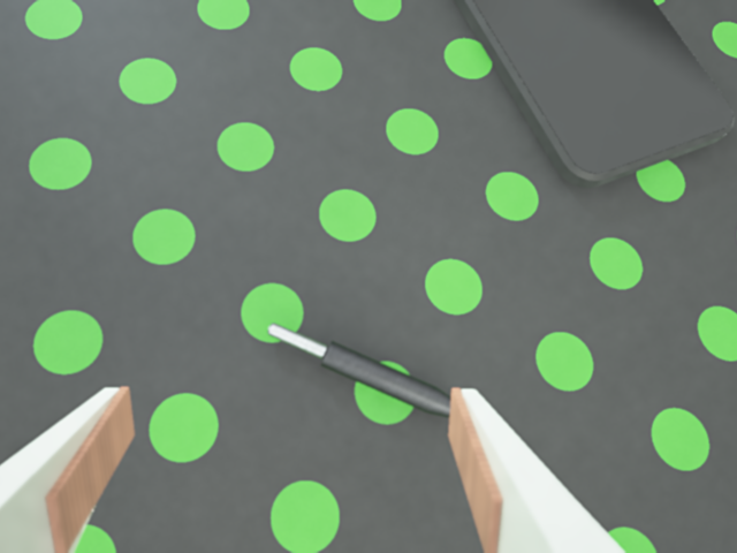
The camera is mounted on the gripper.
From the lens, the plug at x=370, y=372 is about 169 millimetres away.
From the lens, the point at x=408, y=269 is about 191 millimetres away.
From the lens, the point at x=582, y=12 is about 233 millimetres away.
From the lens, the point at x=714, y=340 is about 202 millimetres away.
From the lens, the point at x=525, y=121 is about 220 millimetres away.
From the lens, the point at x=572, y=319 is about 196 millimetres away.
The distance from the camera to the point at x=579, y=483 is 177 millimetres.
